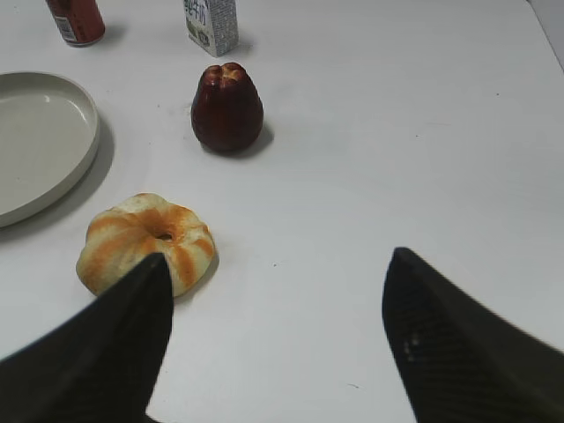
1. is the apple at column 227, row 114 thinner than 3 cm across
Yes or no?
no
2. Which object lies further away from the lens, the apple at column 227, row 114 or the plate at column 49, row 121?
the plate
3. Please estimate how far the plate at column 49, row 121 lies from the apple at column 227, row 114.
~20.9 cm
